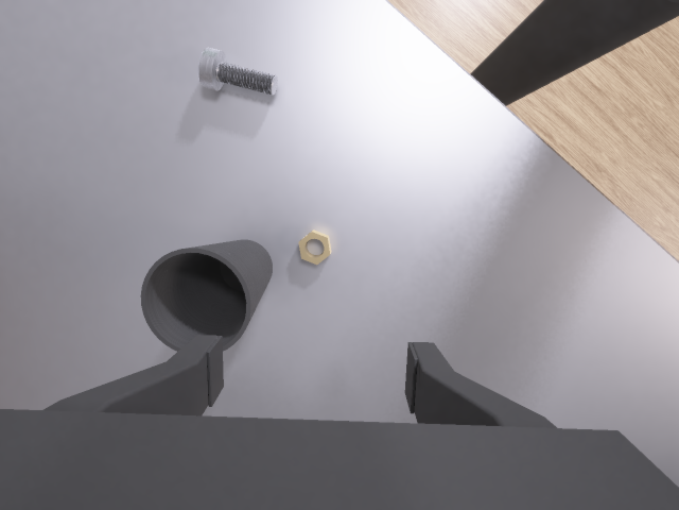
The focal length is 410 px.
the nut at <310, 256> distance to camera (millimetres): 358
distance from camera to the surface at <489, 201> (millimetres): 353
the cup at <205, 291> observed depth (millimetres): 340
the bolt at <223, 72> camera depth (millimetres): 327
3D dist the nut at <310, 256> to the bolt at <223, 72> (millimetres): 164
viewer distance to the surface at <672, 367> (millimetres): 370
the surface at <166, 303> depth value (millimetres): 288
